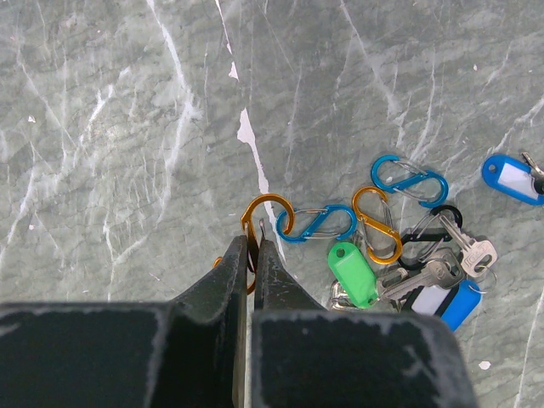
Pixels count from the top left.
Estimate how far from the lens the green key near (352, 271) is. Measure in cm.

Roughly 21.5 cm

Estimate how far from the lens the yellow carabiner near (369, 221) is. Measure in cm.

Roughly 21.3 cm

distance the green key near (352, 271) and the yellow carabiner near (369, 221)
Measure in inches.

Roughly 1.3 in

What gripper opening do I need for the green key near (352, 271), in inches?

Roughly 0.9 in

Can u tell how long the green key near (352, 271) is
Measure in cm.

Roughly 4.5 cm

